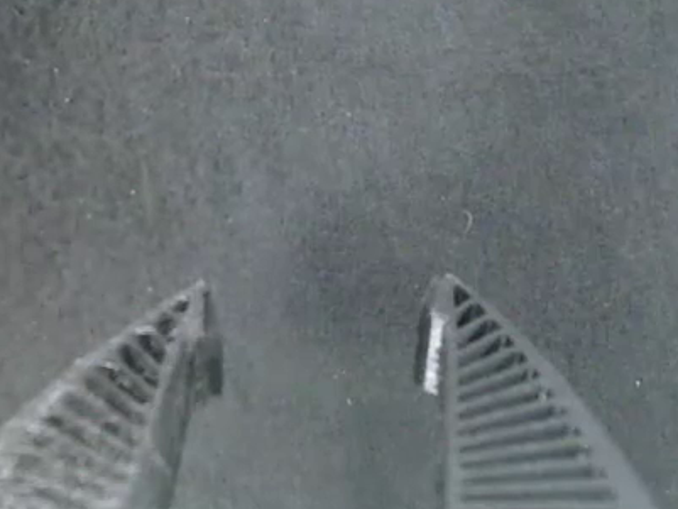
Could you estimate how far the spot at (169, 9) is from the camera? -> The spot at (169, 9) has a depth from the camera of 7.2 in.
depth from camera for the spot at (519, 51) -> The spot at (519, 51) has a depth from the camera of 7.8 in.
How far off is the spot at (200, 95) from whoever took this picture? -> From the viewpoint of this photo, the spot at (200, 95) is 7.1 in away.
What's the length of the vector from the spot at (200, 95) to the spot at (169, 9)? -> The actual distance between the spot at (200, 95) and the spot at (169, 9) is close to 0.9 in.
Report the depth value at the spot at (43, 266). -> As far as I can tell, the spot at (43, 266) is 6.7 in from the camera.
